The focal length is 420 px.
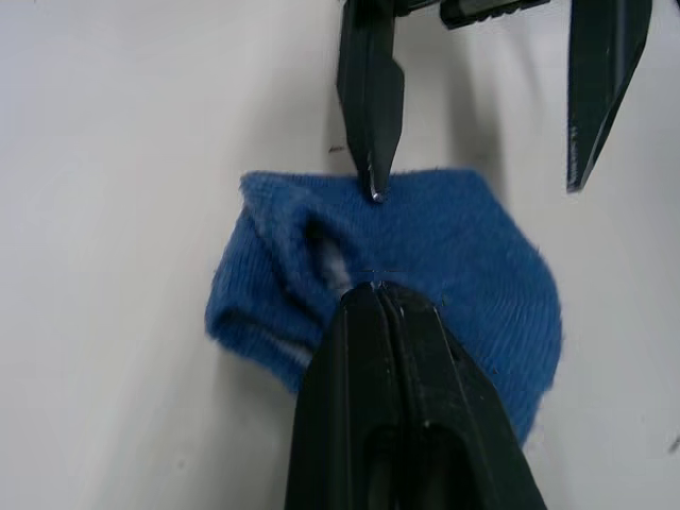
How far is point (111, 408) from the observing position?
0.127 meters

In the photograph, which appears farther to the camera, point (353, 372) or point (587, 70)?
point (587, 70)

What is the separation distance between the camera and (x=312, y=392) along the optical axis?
0.064 m

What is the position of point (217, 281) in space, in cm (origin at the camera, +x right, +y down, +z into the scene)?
(-3.0, 0.7, 10.6)

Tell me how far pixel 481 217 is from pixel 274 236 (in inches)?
2.50

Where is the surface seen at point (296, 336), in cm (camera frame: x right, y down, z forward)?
(-1.0, 2.0, 10.1)

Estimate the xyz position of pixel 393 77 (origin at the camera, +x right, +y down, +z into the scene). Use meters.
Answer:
(0.018, -0.057, 0.136)

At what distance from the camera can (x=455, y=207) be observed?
5.01 inches

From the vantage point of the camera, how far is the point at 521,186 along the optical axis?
0.549ft

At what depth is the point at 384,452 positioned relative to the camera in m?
0.058

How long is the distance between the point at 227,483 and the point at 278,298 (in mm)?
57

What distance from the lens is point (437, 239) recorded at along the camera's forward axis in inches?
4.66

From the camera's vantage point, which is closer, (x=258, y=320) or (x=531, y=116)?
(x=258, y=320)

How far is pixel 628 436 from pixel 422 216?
8.4cm

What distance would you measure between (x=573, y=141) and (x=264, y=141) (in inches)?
4.90

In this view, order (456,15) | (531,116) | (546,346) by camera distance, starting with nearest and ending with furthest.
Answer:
(546,346)
(456,15)
(531,116)

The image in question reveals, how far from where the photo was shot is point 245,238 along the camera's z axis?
0.107m

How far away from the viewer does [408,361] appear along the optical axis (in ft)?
0.213

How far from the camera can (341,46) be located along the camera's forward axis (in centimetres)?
13.5

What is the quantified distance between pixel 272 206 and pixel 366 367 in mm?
53

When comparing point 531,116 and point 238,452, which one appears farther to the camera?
point 531,116

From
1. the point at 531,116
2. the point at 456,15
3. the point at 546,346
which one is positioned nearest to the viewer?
the point at 546,346
